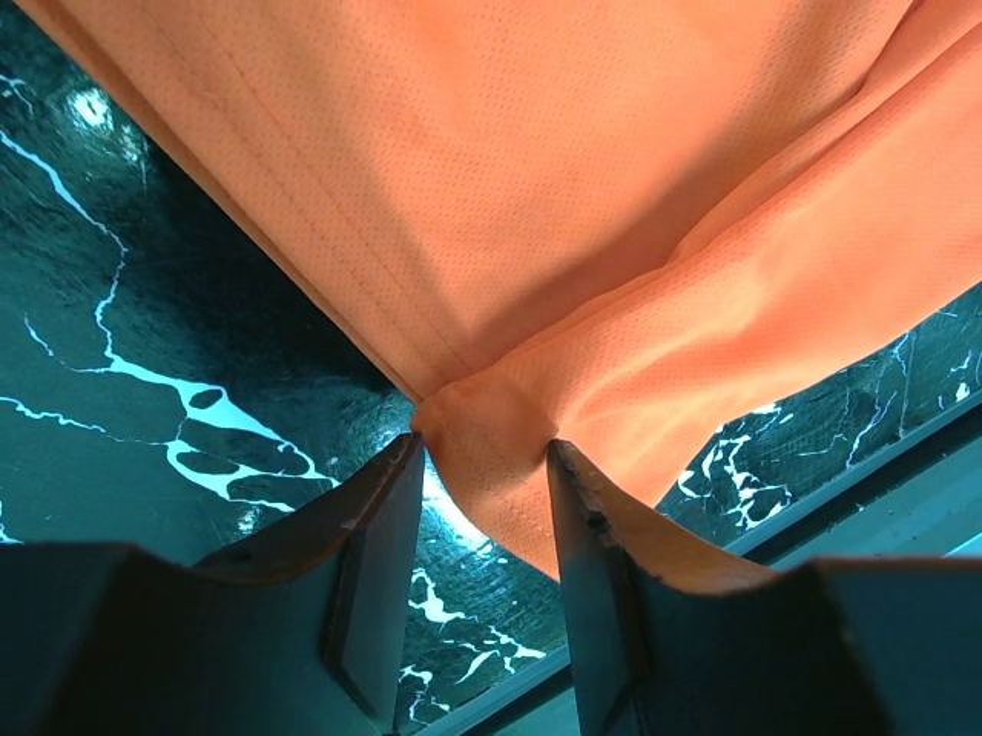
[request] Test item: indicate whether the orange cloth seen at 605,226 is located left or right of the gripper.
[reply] right
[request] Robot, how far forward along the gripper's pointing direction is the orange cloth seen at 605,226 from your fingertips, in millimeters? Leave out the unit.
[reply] 40
